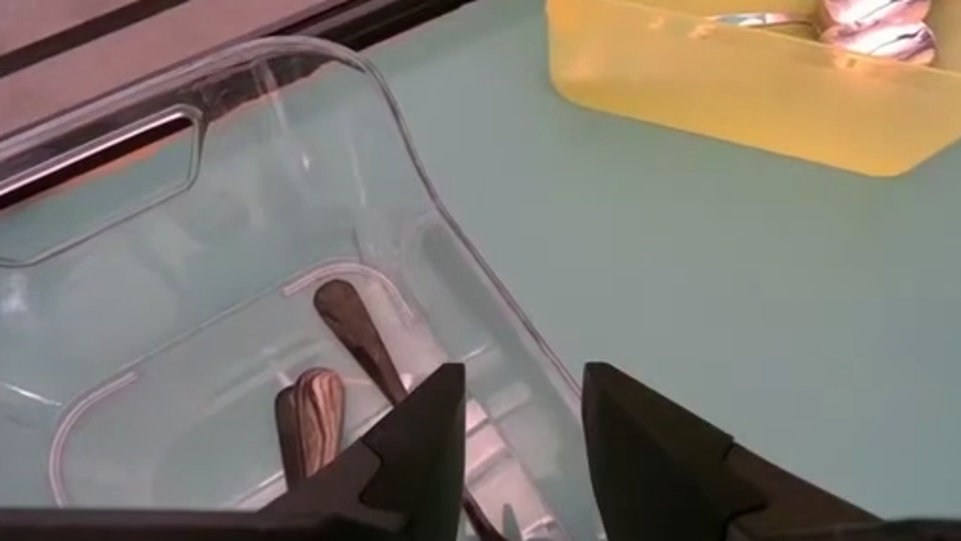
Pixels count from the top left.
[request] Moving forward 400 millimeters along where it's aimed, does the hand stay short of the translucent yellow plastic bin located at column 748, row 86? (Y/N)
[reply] N
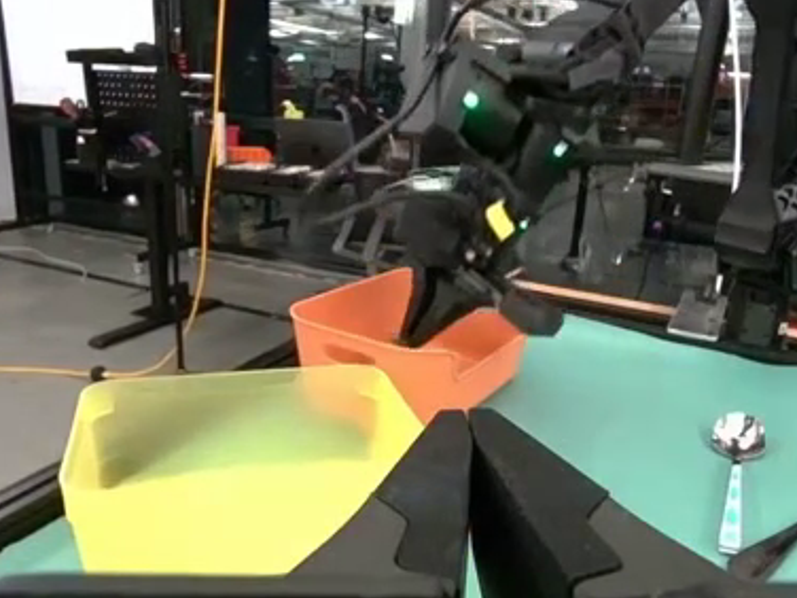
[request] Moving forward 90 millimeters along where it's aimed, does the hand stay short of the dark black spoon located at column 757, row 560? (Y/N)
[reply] Y
